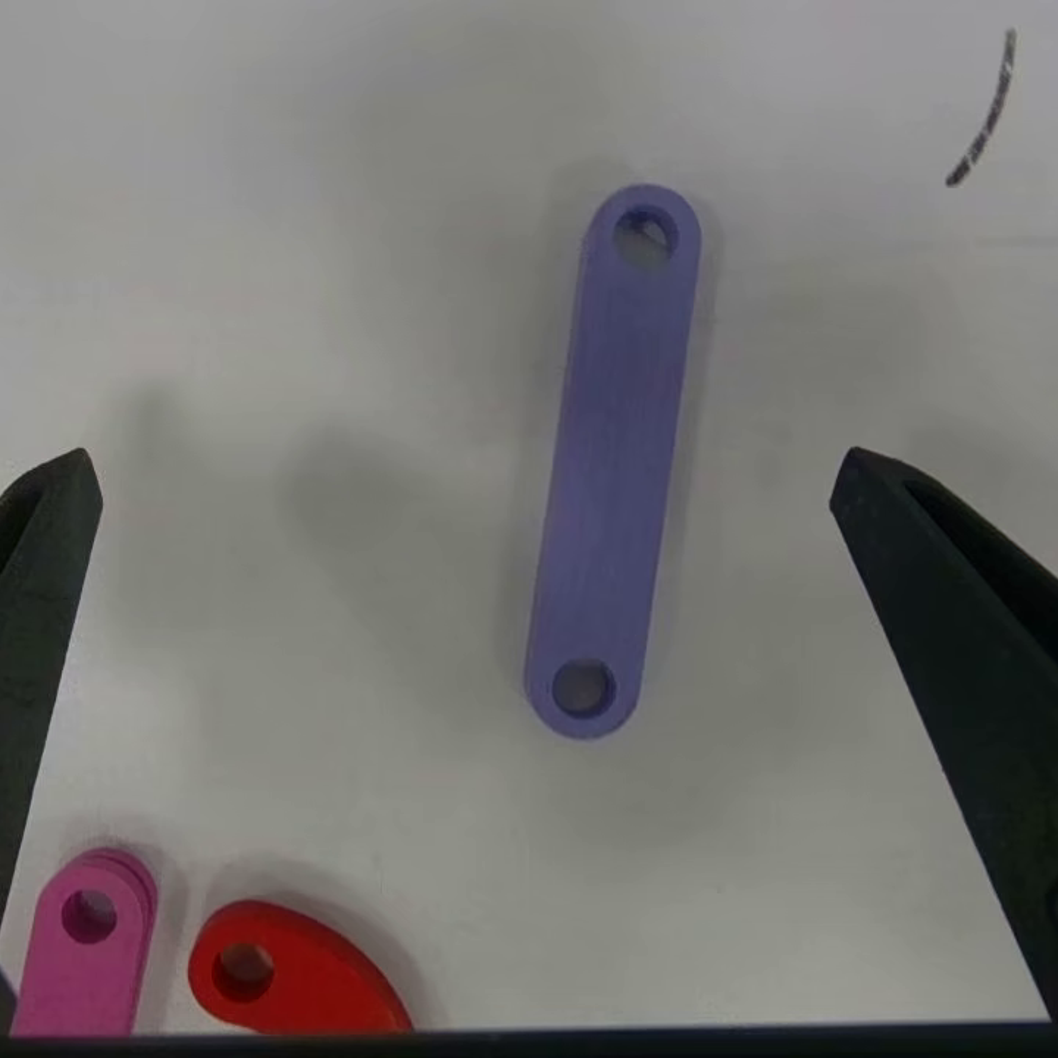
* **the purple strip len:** 9 cm
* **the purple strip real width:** 2 cm
